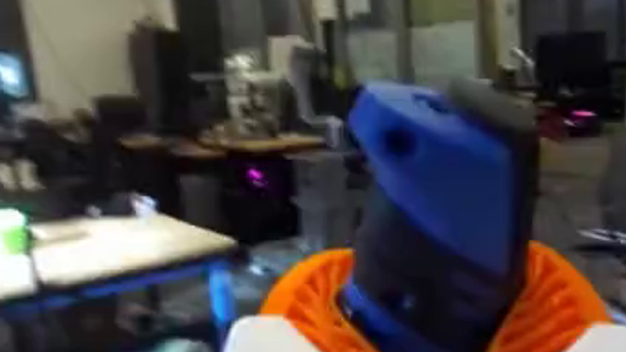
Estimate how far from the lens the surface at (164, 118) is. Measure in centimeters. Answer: 671.2 cm
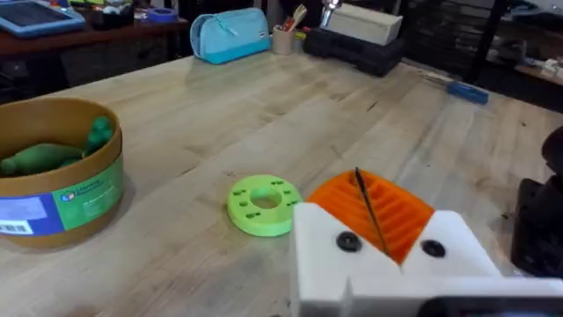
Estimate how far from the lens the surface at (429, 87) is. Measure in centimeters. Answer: 79.0 cm
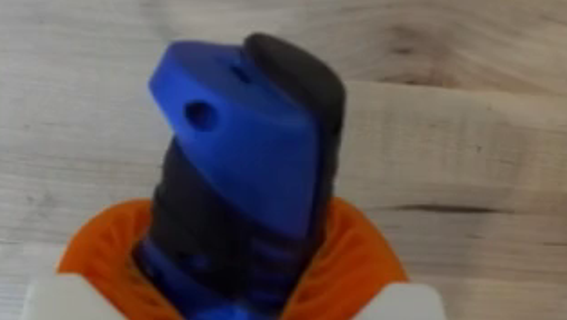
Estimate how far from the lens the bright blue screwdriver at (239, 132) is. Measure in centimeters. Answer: 15.1 cm
